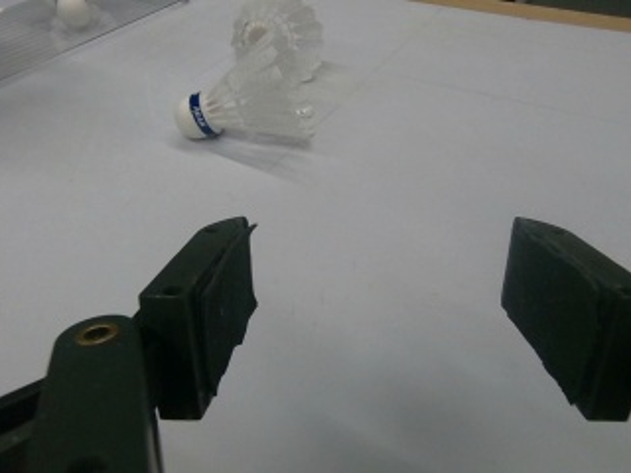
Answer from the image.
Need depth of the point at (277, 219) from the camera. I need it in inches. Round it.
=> 8
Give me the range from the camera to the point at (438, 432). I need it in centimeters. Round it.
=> 13
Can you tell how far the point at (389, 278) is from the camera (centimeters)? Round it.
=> 18
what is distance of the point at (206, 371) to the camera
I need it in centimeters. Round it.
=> 7
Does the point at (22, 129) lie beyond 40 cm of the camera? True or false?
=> false
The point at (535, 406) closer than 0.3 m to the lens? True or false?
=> true
